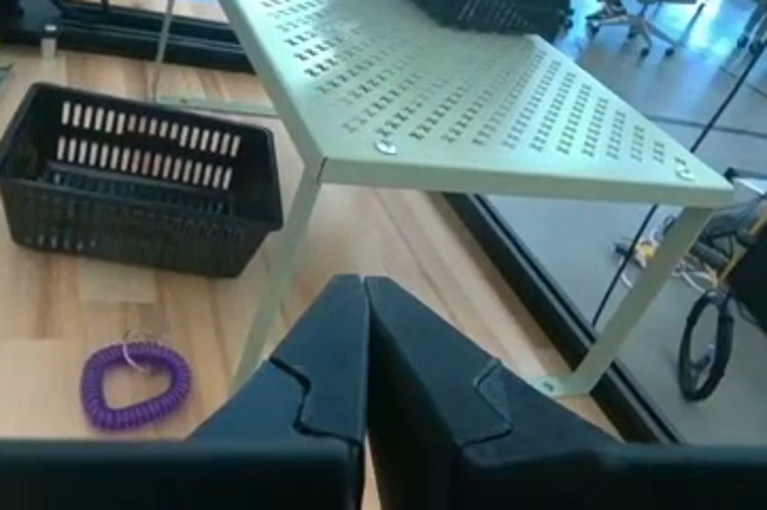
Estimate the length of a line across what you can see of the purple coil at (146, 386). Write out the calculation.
Actual span ~ 5.0 cm
Endpoints: (81, 386), (190, 386)
Span in pixels = 190 - 81 = 109 px
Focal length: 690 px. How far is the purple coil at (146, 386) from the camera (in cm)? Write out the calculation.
Distance = focal length * actual span / span in pixels = 690 * 5.0 / 109 = 31.7 cm
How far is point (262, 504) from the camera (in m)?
0.034
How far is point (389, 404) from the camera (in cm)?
8.2
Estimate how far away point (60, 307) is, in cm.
35.5
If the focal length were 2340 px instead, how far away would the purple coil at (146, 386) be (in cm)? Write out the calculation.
Distance = focal length * actual span / span in pixels = 2340 * 5.0 / 109 = 107.3 cm
